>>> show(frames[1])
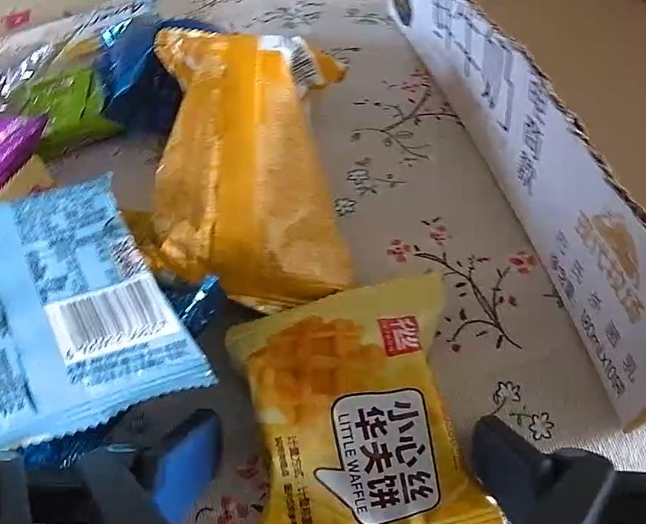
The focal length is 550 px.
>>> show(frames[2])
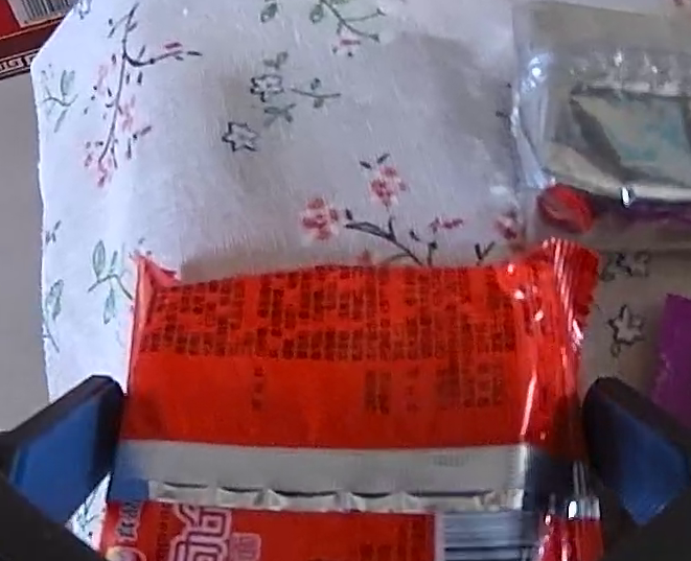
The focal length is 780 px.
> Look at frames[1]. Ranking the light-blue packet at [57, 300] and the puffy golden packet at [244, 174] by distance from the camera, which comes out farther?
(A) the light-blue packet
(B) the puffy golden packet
B
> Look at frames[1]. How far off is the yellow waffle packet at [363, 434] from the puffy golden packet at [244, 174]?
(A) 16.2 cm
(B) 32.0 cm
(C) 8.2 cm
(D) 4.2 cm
C
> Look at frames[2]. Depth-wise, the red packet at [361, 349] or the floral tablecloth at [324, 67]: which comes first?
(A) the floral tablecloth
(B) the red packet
B
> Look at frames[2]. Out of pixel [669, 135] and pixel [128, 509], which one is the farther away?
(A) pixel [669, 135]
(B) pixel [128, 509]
A
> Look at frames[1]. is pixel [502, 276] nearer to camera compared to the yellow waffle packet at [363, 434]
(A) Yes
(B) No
B
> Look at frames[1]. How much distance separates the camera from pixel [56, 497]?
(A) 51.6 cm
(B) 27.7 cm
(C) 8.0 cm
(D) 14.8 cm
C
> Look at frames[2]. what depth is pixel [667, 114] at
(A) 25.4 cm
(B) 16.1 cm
B
